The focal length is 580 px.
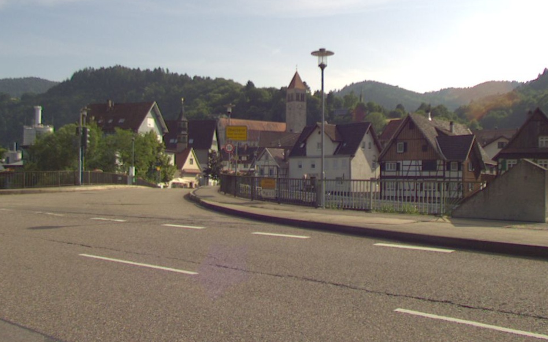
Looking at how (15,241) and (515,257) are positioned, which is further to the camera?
(15,241)

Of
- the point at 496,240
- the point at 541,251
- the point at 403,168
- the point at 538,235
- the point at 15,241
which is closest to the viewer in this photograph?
the point at 541,251

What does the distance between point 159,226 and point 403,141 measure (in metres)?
66.3

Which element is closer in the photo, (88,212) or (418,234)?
(418,234)

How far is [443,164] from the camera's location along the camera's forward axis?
7369 centimetres

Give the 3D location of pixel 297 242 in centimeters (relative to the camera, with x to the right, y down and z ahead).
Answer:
(47, 134, 1123)

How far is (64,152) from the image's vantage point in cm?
7582

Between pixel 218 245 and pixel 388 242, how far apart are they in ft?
10.5

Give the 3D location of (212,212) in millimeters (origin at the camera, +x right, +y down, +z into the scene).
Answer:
(-2016, 1343, 19066)

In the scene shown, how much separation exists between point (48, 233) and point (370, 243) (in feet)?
23.9

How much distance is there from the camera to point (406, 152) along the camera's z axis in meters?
77.0

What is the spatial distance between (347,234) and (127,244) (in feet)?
14.7

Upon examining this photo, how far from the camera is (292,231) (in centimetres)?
1300

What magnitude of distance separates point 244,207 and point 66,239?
7520 mm

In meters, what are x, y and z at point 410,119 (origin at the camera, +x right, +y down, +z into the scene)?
(18.11, -6.67, 75.91)

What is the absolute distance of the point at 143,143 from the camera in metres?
76.2

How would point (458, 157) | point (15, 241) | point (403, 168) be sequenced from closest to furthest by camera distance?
1. point (15, 241)
2. point (458, 157)
3. point (403, 168)

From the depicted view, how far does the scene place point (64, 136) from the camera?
78236mm

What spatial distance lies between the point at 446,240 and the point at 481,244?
68cm

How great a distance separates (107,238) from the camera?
11892 mm

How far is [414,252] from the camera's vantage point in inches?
376

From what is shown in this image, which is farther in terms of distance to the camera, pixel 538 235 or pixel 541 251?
pixel 538 235

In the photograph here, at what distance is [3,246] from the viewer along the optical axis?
10.9 m
